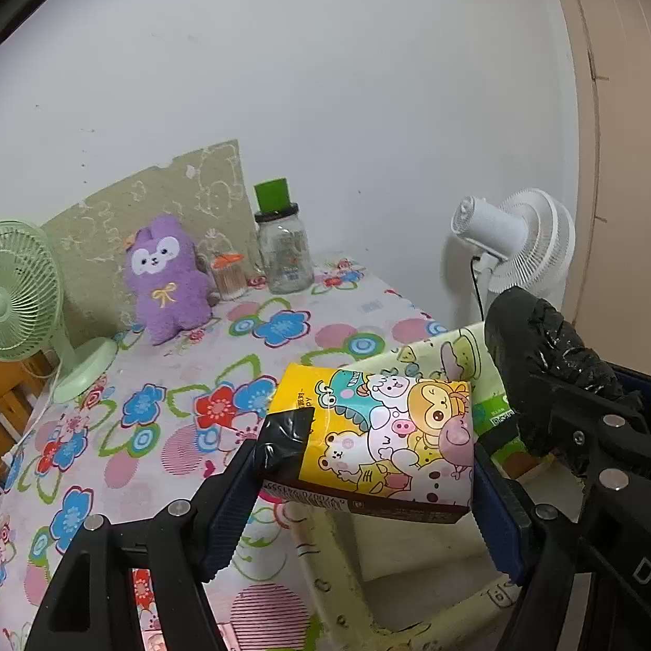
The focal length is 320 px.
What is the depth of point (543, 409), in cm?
10.2
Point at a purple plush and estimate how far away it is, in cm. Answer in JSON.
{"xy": [164, 276], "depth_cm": 43.0}
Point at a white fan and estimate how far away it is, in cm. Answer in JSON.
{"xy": [526, 236], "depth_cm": 59.7}
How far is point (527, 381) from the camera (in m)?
0.111
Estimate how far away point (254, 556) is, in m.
0.196
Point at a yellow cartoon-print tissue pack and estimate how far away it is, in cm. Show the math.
Position in the image: (384, 446)
Edges: (359, 513), (374, 374)
Span in the image = sqrt((374 - 359)^2 + (513 - 374)^2) = 140 px
True span ≈ 4.9 cm
Depth = focal length * true span / span in the image = 320 * 4.9 / 140 = 11.2 cm
